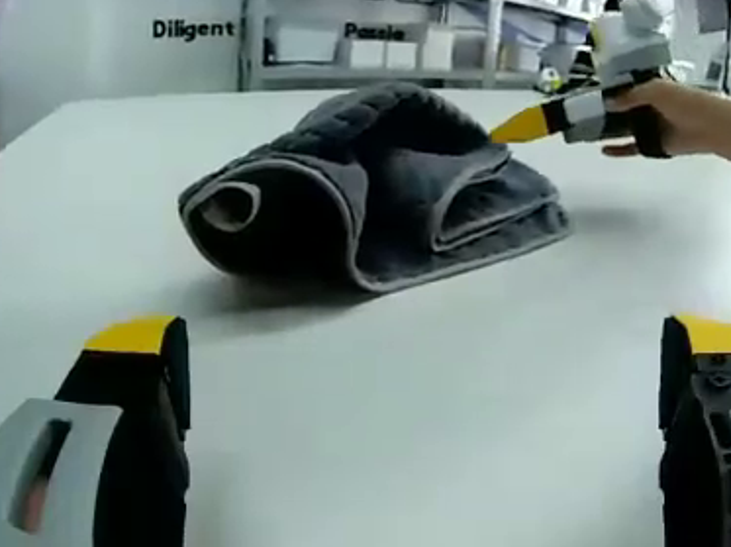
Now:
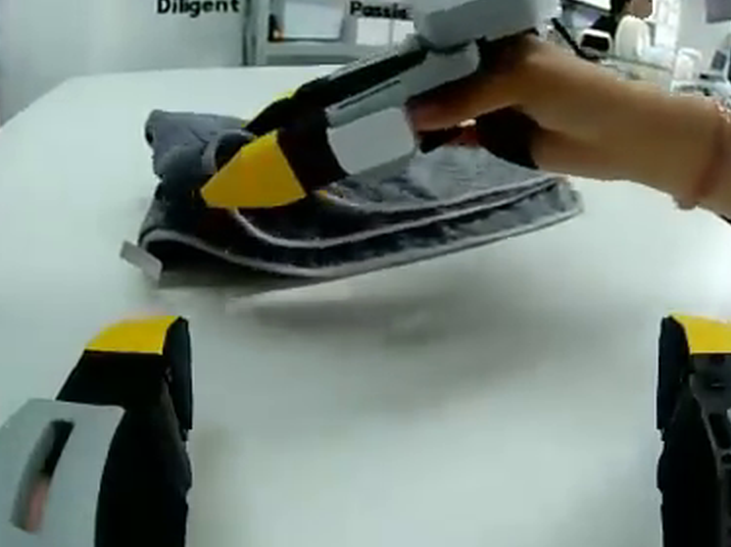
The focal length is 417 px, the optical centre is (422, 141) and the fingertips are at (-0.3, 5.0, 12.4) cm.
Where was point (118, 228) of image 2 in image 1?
[119, 252]
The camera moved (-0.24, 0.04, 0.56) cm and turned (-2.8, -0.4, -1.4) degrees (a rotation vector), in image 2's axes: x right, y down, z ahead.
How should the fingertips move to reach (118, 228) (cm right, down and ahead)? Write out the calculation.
Match in image 1: (119, 252)
Lens distortion: too large to triangulate
Depth ~ 22.7 cm
Right of the camera ~ -21.0 cm
Down from the camera ~ 6.0 cm
From the fingertips = (right, down, depth) - fingertips = (-21.0, 6.0, 22.7) - (-0.3, 5.0, 12.4) = (-20.7, 1.0, 10.3) cm
If I closed now, would that point be between the fingertips? no
